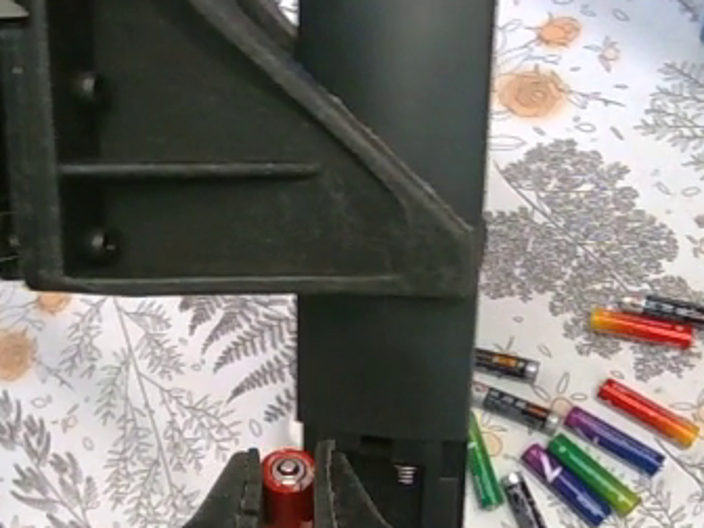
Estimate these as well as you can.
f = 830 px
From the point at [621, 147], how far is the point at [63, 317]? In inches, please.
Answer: 11.8
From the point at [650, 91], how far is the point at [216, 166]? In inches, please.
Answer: 12.7
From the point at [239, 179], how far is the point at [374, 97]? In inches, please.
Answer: 1.2
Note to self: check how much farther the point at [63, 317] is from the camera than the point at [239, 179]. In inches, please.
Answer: 10.9
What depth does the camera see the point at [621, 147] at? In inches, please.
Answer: 16.4
